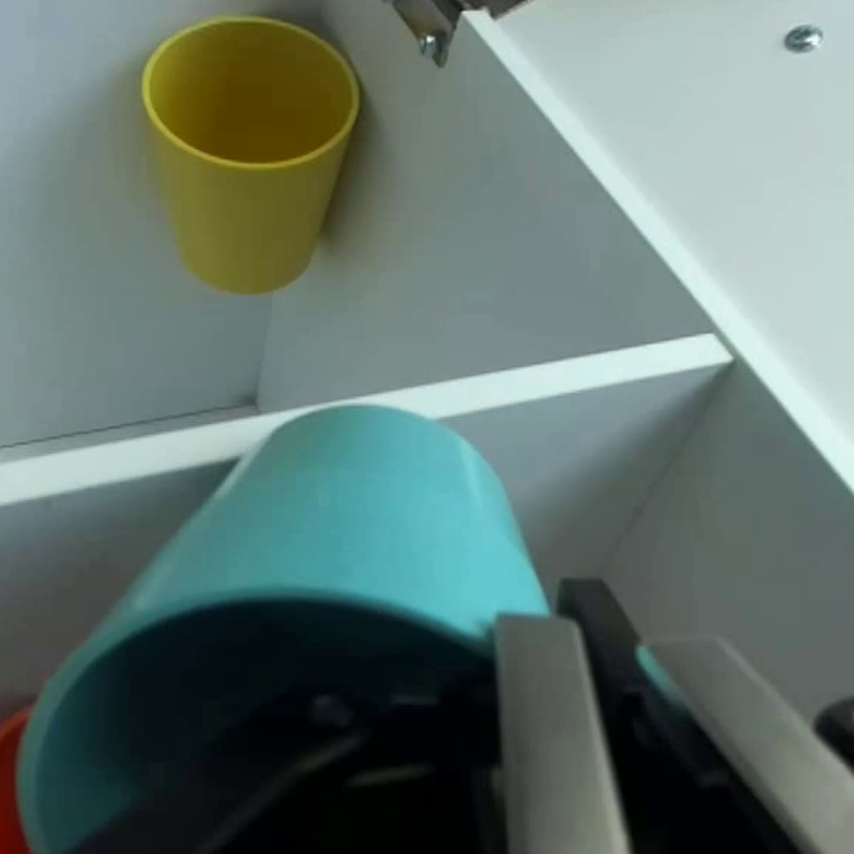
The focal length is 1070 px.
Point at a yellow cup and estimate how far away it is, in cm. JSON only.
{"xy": [247, 187], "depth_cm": 38.7}
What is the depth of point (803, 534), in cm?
24.6
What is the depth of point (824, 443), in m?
0.236
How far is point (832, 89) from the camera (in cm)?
29.1
